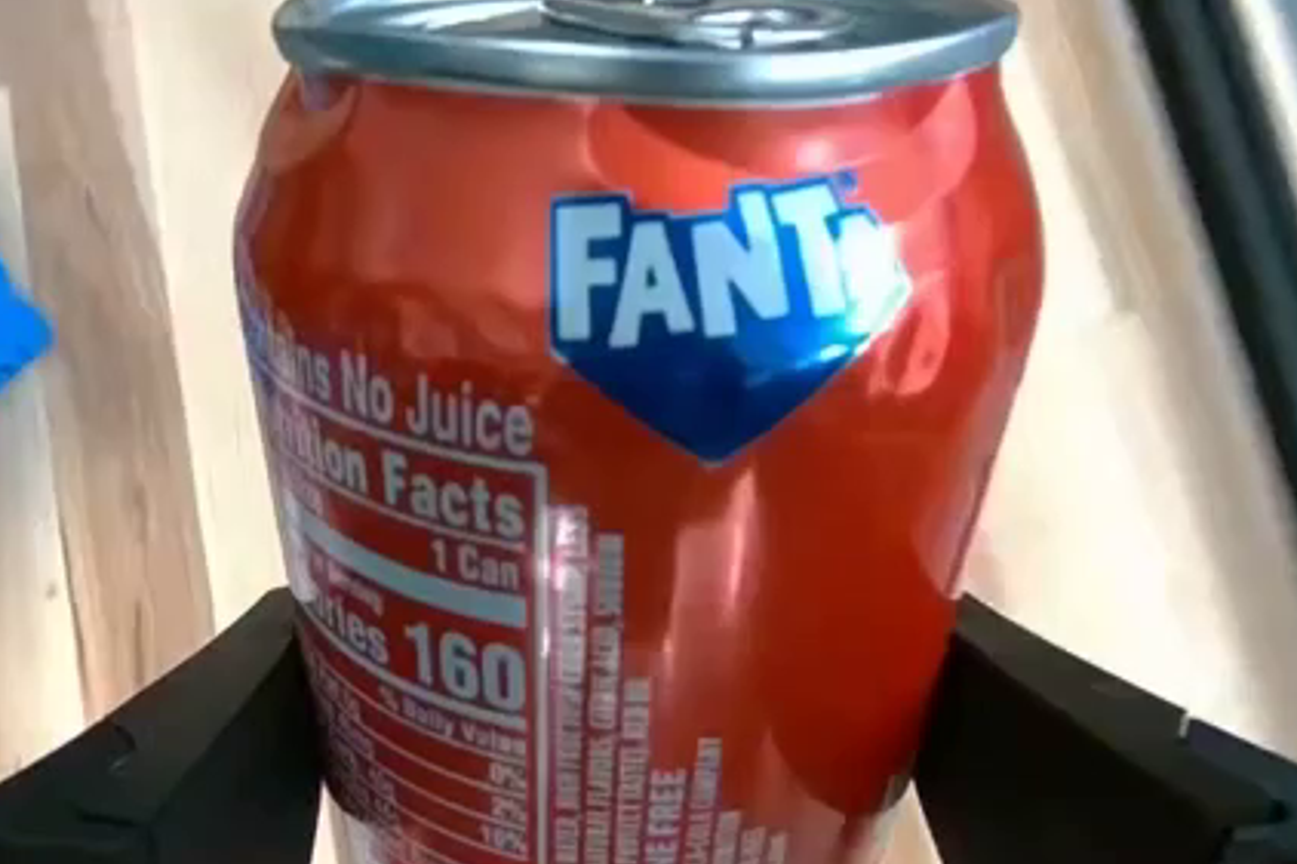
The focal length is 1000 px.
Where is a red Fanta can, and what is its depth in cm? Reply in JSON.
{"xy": [637, 468], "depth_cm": 6.4}
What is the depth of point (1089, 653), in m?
0.290
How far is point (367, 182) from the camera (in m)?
0.065
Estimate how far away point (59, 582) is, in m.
0.306
